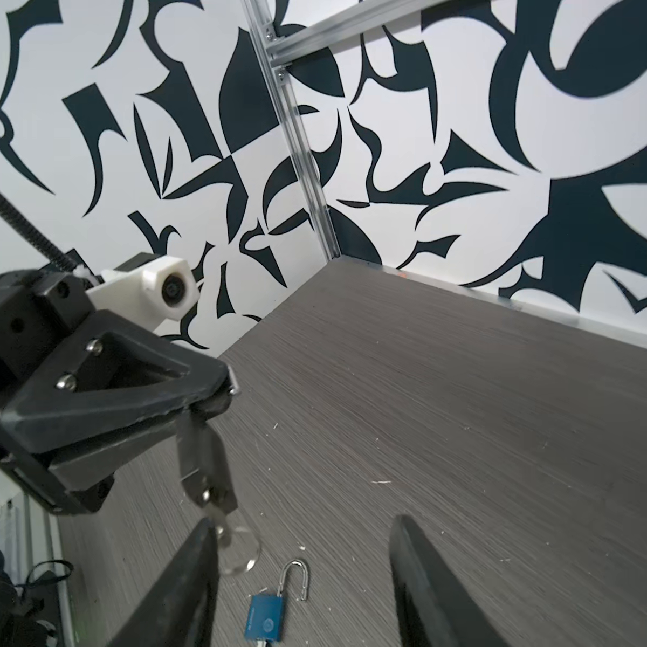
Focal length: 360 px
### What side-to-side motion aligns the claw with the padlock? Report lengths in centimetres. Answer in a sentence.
With respect to the gripper tips, the lateral displacement of the padlock is 4.4 centimetres left.

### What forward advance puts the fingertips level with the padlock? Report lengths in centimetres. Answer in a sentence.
Counting only the direction the gripper points, the padlock is ahead of the jaw tips by 14.8 centimetres.

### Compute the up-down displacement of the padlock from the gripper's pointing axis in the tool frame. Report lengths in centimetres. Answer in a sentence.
In the gripper frame, the padlock's up/down displacement from the approach line is 32.5 centimetres down.

